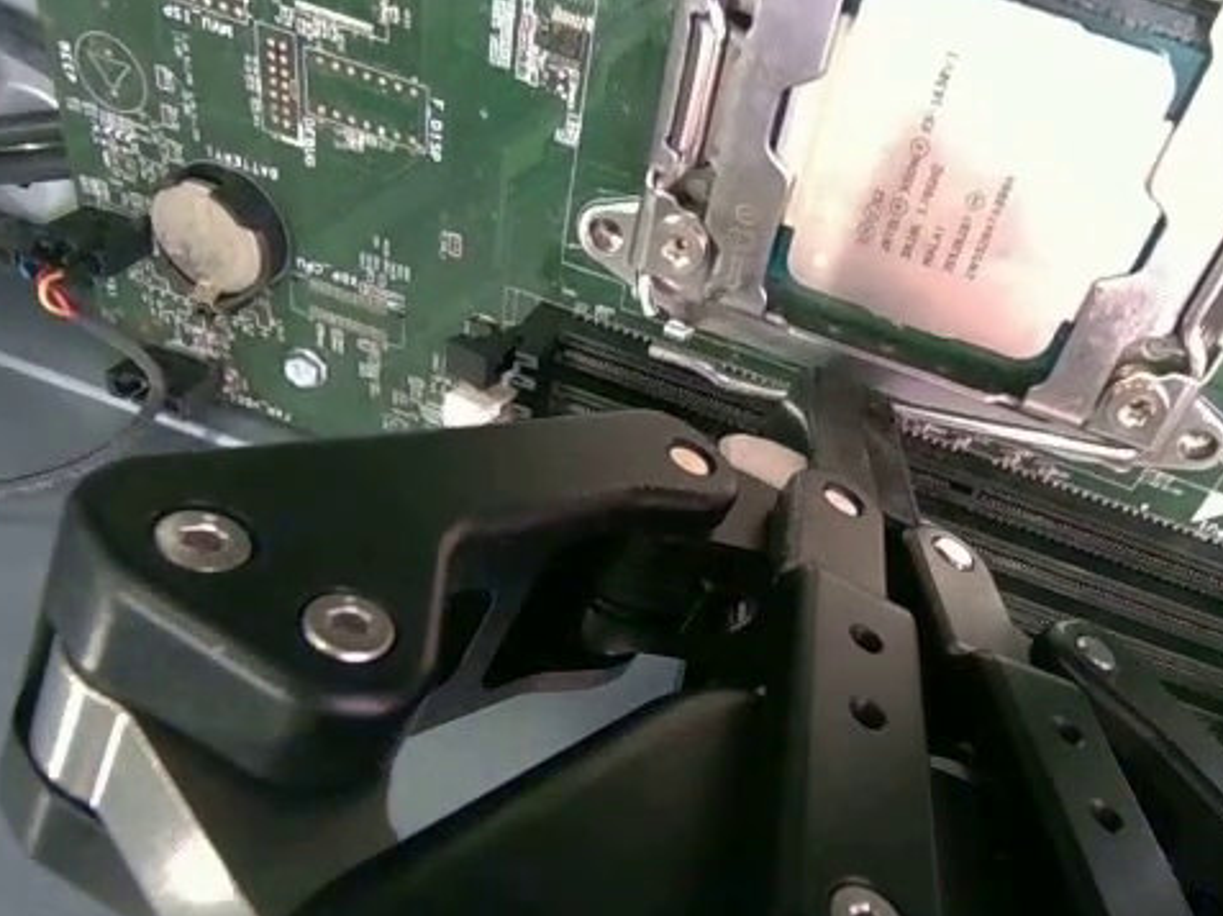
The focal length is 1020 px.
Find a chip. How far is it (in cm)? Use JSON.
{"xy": [975, 144], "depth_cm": 12.8}
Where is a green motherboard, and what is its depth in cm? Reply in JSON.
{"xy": [421, 55], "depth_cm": 14.7}
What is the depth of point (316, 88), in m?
0.154
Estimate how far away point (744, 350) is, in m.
0.162
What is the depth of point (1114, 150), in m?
0.125
